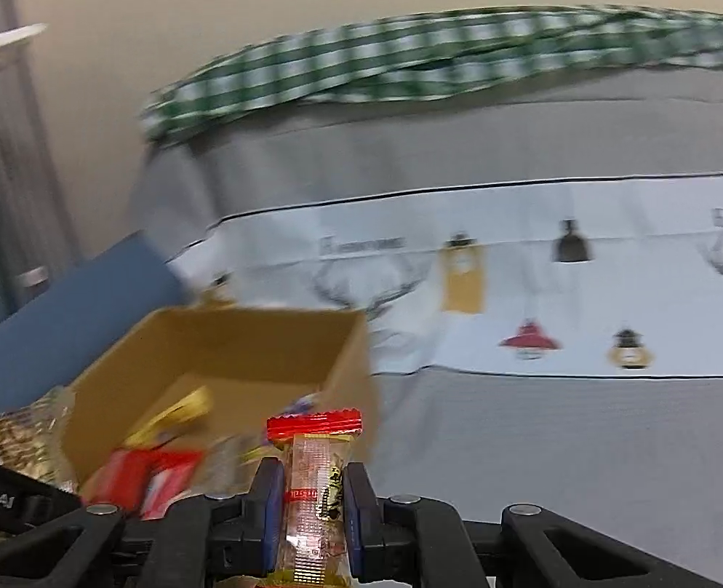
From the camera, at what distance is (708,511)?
0.397 metres

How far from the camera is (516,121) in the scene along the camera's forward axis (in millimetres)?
772

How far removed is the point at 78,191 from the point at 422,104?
2.813 feet

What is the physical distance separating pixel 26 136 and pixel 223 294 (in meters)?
0.669

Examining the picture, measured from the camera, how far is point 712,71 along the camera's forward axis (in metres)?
0.686

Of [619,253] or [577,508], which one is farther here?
[619,253]

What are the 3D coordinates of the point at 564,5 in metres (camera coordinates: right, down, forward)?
(0.364, -0.514, 0.821)

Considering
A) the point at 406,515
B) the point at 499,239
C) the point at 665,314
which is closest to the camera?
the point at 406,515

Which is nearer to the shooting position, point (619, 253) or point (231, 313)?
point (231, 313)

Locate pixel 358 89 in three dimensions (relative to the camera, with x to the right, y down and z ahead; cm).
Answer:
(0.0, -31.4, 79.6)

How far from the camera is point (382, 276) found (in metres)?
0.841

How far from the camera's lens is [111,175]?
1.139 metres

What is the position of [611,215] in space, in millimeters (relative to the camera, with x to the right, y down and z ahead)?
(364, -119, 731)

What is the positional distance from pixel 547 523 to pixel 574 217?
73.7 cm

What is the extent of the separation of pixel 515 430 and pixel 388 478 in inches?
5.87

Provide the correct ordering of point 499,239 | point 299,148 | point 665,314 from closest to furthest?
point 665,314
point 499,239
point 299,148

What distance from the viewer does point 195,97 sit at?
838mm

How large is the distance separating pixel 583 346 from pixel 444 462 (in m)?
0.271

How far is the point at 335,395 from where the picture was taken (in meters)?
0.465

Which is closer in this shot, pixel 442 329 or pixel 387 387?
pixel 387 387

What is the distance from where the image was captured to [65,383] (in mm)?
539

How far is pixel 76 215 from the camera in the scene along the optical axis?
3.950ft

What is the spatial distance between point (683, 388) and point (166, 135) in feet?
2.766
